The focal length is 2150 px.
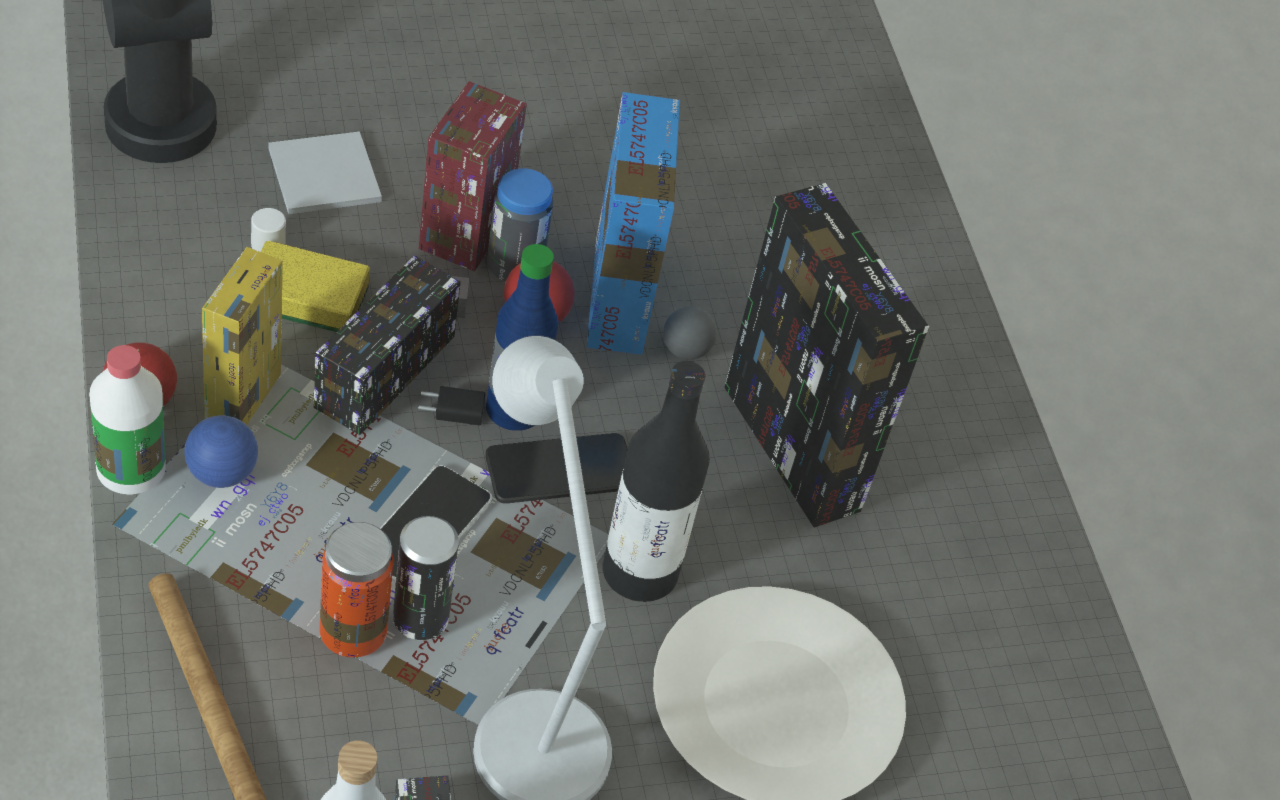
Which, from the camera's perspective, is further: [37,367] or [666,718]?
[37,367]

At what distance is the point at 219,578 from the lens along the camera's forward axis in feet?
6.694

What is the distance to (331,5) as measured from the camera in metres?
2.575

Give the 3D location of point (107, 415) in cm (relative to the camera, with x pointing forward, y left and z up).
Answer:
(199.8, 49.4, -1.4)

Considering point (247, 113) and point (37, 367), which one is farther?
point (37, 367)

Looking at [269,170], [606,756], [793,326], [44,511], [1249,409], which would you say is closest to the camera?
[606,756]

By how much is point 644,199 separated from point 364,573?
0.483m

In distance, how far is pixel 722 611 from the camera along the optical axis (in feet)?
6.816

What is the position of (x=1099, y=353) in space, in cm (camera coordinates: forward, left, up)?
(351.3, -75.0, 7.6)

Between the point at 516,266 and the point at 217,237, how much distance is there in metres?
0.328

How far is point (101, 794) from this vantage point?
2769 mm

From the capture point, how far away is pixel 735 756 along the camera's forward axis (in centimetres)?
198.9

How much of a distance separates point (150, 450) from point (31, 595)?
0.989 meters

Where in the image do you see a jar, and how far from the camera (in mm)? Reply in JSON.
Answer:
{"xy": [518, 218], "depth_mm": 2250}

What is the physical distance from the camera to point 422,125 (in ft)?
8.093

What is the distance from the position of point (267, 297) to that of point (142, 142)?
376 mm

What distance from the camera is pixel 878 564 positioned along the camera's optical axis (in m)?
2.160

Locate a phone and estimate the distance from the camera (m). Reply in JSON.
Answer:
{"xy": [547, 471], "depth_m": 2.165}

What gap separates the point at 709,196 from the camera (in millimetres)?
2459
